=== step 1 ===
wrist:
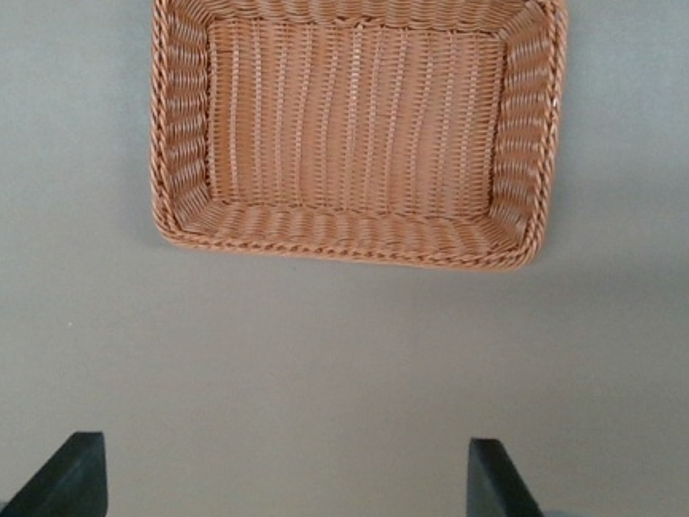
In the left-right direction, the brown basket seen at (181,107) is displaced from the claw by 119 millimetres to the left.
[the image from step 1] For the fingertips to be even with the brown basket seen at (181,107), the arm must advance 399 millimetres.
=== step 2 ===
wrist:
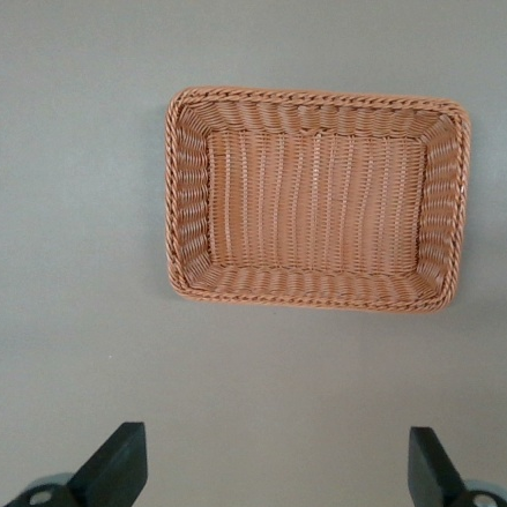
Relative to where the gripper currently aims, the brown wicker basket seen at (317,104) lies 22 millimetres to the right and 232 millimetres up.
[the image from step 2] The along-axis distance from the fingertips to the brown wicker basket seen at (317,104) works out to 362 millimetres.
